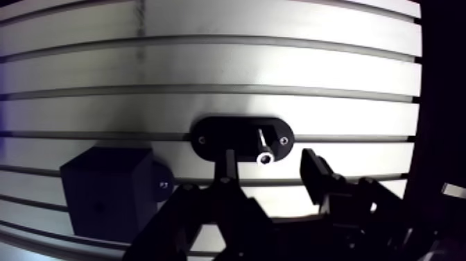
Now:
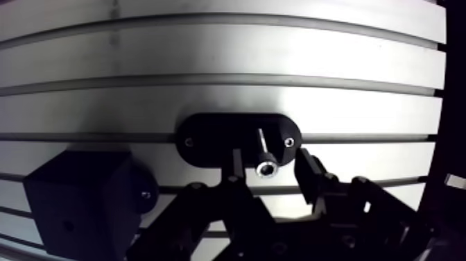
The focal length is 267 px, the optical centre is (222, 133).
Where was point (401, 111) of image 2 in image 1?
[381, 115]
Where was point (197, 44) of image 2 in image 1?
[209, 60]
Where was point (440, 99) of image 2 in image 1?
[417, 105]
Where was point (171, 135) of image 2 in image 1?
[187, 134]
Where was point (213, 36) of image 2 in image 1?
[223, 53]
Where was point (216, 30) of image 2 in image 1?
[225, 48]
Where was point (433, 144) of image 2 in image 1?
[412, 144]
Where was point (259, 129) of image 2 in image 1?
[259, 129]
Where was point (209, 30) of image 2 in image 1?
[219, 48]
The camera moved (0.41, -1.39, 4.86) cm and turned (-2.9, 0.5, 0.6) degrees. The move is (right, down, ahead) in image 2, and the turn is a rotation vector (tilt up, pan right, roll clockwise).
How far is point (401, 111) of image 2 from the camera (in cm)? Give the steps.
In image 1: (381, 115)
Lens distortion: too large to triangulate
Depth ≈ 21.9 cm
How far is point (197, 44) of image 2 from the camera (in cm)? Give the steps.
In image 1: (209, 60)
Lens distortion: small
Corrected for the turn = (209, 60) rotated by (2.9, -0.5, -0.6) degrees = (206, 45)
Parallax in x = 206 − 197 = 9 px, too small to triangulate
Depth ≈ 20.4 cm
